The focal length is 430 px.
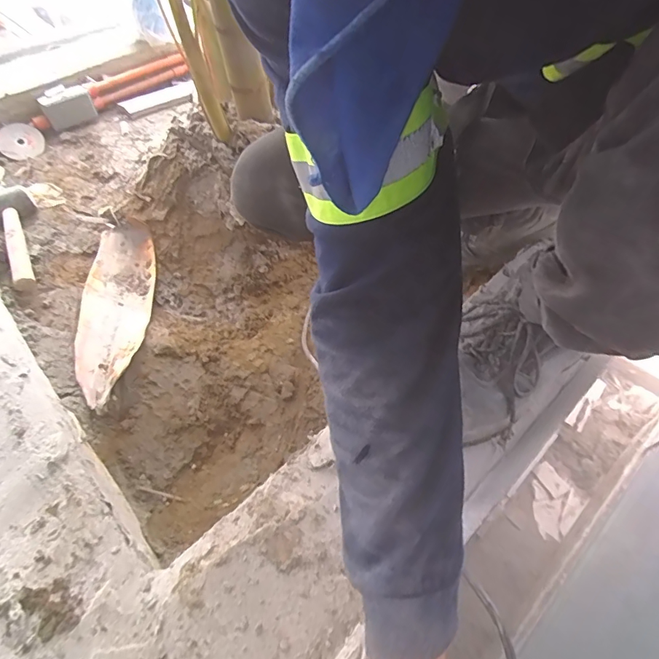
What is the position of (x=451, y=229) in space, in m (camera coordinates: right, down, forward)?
(0.076, -0.063, 0.268)

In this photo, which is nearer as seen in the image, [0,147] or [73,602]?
[73,602]

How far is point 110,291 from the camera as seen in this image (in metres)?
0.816

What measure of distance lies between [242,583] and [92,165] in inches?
42.30

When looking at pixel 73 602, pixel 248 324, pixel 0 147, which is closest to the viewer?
pixel 73 602

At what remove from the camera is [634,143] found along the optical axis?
160mm

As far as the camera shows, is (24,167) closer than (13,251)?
No

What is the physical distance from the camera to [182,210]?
839 mm

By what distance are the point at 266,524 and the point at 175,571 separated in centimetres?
9.5

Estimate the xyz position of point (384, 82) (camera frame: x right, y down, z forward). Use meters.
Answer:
(0.021, -0.096, 0.163)

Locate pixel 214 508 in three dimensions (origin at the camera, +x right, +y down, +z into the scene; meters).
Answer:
(-0.152, 0.234, 0.579)

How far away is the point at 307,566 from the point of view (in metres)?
0.417

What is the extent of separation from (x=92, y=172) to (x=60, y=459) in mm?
852

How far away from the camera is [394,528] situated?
0.262m

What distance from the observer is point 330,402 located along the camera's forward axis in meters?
0.287

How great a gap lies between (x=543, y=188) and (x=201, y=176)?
2.047ft

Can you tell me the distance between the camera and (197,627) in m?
0.390

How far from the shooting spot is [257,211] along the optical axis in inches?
20.36

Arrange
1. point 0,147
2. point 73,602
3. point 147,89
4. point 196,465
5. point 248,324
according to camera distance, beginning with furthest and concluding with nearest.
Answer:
point 147,89, point 0,147, point 248,324, point 196,465, point 73,602

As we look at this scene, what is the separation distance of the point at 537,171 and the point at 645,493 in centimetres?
107.9

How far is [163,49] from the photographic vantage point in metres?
1.252

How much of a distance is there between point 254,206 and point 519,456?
1.329ft

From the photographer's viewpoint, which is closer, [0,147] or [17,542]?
[17,542]
